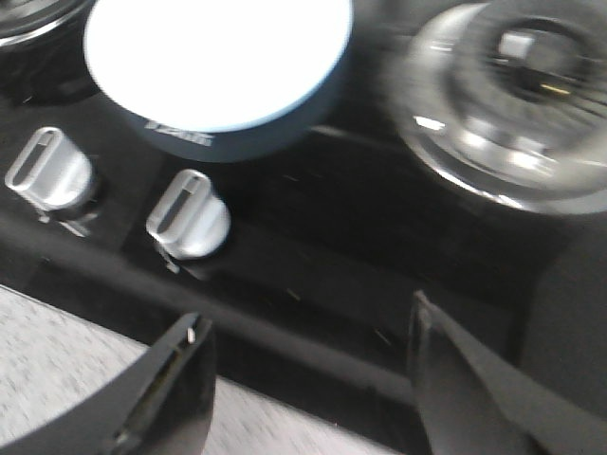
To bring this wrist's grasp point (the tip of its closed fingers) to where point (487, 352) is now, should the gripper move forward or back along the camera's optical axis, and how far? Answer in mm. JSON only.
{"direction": "back", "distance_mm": 28}

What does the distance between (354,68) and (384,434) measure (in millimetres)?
238

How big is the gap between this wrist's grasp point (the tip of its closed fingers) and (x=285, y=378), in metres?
0.149

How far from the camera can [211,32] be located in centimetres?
36.0

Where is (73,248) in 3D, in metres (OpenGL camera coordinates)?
(-0.143, -0.020, -0.297)

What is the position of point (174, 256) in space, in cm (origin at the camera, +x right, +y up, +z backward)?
(-7.4, -2.3, -27.4)

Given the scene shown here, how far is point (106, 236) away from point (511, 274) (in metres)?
0.246

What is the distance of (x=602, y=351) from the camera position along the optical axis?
245 mm

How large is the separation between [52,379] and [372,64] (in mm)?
287

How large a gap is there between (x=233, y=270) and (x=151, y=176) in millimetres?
89

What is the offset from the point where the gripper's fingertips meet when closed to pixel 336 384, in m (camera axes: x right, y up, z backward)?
(0.016, -0.058, -0.134)

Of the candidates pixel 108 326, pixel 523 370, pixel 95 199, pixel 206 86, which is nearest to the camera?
pixel 523 370

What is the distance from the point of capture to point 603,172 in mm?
278

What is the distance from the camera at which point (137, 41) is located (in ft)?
1.161

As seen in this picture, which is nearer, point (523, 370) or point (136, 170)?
point (523, 370)

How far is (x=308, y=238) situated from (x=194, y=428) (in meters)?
0.191

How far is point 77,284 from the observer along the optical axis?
288 millimetres

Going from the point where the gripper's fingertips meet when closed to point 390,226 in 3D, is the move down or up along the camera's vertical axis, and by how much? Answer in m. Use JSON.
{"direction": "up", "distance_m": 0.026}

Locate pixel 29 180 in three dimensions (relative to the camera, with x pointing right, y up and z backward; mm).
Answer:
(-156, 21, -272)

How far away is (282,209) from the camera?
0.968 feet

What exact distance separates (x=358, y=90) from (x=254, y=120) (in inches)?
3.11

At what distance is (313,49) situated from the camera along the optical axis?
330 millimetres

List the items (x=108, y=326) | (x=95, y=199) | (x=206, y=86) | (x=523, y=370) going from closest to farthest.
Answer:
(x=523, y=370) → (x=108, y=326) → (x=95, y=199) → (x=206, y=86)

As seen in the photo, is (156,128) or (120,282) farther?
(156,128)

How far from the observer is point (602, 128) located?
27.2cm

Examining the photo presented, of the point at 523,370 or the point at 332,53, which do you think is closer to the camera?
the point at 523,370

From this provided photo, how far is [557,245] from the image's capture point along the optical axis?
0.889 ft
